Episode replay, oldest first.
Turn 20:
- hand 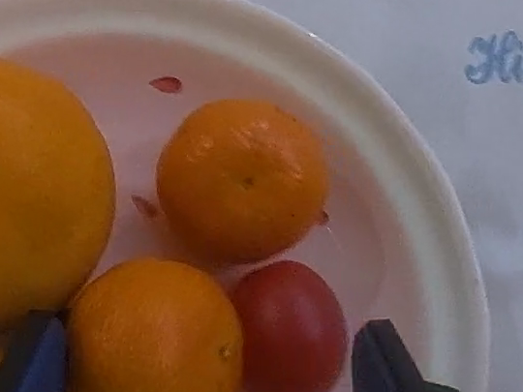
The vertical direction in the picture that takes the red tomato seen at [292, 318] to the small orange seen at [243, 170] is up.
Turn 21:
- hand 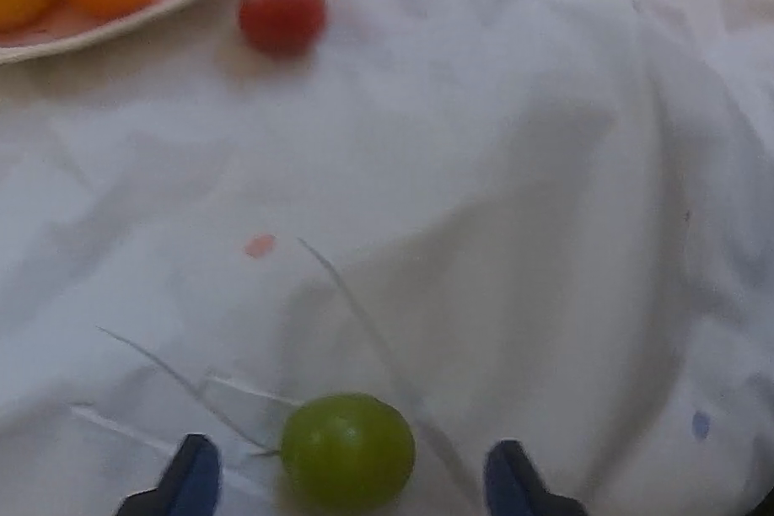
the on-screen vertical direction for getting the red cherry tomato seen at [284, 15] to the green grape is down
